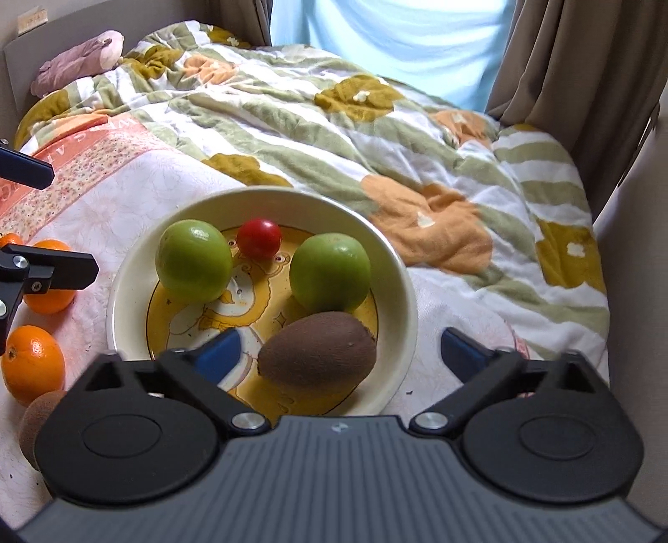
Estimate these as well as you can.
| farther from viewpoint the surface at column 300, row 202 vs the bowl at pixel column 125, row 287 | The surface at column 300, row 202. |
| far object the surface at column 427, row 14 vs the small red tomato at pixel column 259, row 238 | The surface at column 427, row 14. |
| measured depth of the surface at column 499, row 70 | 85cm. |
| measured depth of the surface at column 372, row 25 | 110cm. |
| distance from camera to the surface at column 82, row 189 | 26cm. |
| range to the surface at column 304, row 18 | 120cm. |
